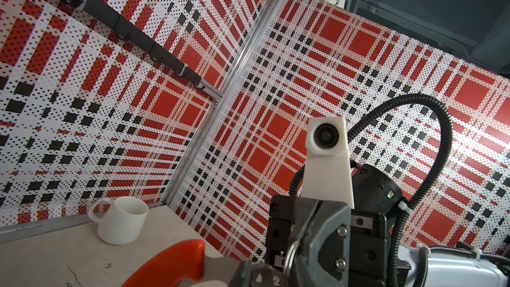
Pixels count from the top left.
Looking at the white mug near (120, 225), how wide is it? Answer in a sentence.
The white mug near (120, 225) is approximately 14.1 cm in width.
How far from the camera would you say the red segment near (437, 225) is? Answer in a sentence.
Judging by eye, the red segment near (437, 225) is 60.3 cm from the camera.
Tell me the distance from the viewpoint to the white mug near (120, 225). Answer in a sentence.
The depth of the white mug near (120, 225) is 49.2 cm.
